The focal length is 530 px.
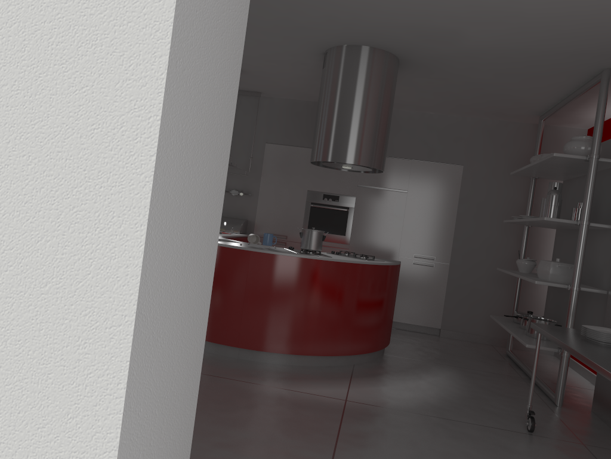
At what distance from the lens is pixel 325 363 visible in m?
4.30

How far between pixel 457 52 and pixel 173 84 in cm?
387

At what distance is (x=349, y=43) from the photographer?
4.23 metres

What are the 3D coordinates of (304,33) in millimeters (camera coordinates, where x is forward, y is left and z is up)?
(4156, 12, 1535)

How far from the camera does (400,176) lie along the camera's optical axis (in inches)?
249

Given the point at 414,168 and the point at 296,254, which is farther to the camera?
the point at 414,168

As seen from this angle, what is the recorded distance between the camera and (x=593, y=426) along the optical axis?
146 inches

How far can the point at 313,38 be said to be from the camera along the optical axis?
423 cm

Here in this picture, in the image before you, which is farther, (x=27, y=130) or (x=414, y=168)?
(x=414, y=168)

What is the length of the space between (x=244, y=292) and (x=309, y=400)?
41.9 inches

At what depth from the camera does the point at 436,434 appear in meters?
3.14

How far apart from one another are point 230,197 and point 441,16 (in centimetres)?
379

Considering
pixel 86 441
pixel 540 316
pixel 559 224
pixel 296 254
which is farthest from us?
pixel 540 316

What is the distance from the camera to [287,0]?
3553mm

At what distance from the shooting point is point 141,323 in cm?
69

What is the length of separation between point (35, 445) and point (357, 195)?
5.83m

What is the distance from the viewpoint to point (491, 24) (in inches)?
138

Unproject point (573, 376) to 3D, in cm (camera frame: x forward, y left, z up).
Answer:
(512, -259, -142)

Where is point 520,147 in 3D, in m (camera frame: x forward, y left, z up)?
(6.12, -2.48, 0.94)

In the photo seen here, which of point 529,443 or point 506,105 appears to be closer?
point 529,443

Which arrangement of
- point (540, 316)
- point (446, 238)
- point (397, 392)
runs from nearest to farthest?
point (397, 392), point (540, 316), point (446, 238)

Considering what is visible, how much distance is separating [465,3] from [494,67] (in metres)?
1.24

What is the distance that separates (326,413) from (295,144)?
394cm
